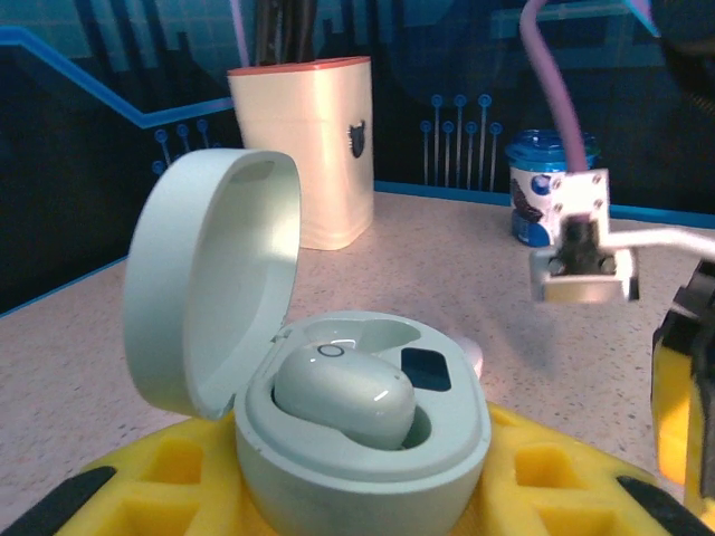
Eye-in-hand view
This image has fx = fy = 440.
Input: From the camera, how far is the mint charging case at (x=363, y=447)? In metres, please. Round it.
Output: roughly 0.05 metres
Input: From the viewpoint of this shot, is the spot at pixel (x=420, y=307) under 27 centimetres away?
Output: no
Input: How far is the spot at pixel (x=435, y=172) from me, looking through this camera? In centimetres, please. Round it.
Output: roughly 71 centimetres
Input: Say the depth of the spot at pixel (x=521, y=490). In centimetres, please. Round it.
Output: roughly 6 centimetres
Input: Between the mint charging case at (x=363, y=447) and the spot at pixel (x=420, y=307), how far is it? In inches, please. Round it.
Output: roughly 14 inches
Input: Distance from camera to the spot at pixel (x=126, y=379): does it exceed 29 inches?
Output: no
